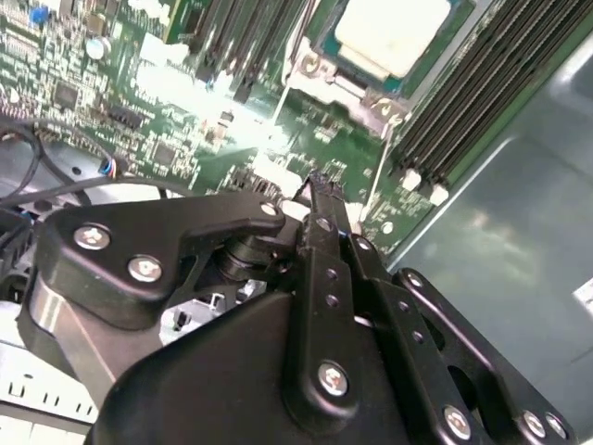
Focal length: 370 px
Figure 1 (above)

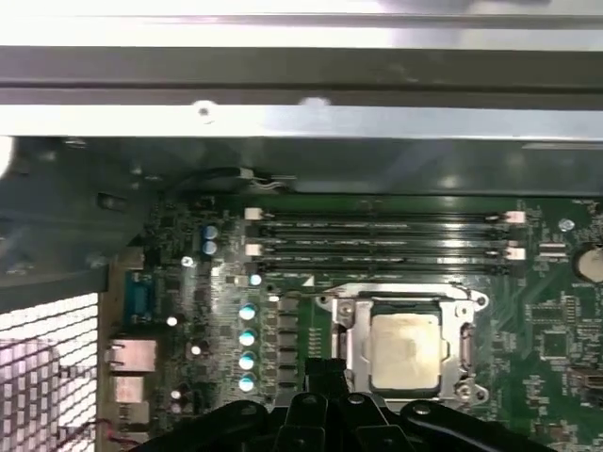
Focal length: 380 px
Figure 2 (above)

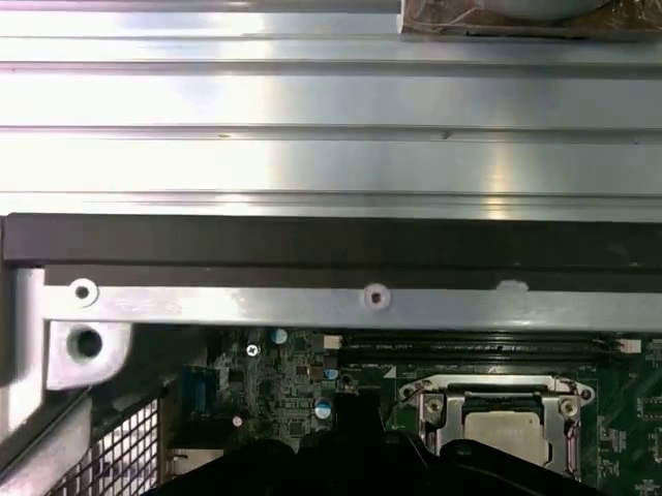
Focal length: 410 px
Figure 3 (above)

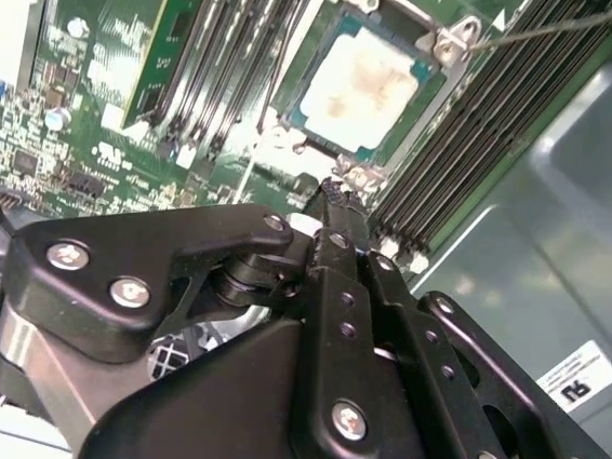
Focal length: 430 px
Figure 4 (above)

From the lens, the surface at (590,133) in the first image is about 0.16 metres away.
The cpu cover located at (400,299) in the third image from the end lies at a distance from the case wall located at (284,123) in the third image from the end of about 0.17 metres.
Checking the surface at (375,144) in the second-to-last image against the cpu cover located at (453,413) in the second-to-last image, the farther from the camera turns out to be the surface at (375,144) in the second-to-last image.
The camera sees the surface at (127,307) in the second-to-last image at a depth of 0.07 metres.
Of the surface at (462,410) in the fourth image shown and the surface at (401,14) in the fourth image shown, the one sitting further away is the surface at (401,14) in the fourth image shown.
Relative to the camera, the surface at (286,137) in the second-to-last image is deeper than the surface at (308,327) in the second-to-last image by 0.18 metres.
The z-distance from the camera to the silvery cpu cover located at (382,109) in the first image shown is 0.20 metres.
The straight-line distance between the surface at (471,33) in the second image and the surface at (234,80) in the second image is 0.24 metres.
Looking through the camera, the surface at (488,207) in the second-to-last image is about 0.25 metres away.
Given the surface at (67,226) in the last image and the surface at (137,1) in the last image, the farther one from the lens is the surface at (137,1) in the last image.
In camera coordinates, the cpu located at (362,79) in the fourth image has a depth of 0.19 metres.
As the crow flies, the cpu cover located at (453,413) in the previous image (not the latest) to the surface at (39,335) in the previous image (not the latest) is 0.19 metres.
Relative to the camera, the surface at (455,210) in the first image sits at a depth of 0.22 metres.
